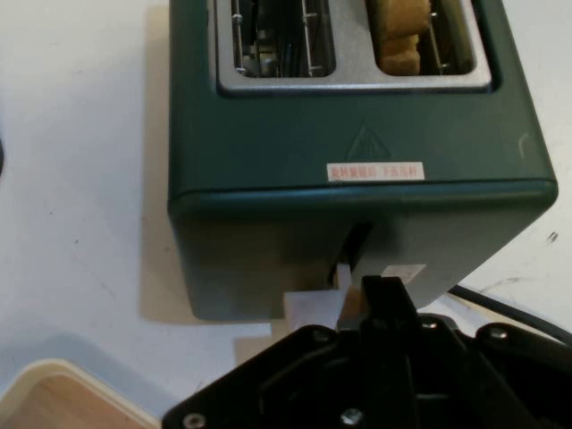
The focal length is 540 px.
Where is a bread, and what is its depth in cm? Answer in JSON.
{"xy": [402, 35], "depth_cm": 18.4}
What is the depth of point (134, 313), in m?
0.305
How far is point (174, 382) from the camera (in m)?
0.293
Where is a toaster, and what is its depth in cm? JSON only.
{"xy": [357, 178], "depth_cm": 16.6}
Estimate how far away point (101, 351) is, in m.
0.296
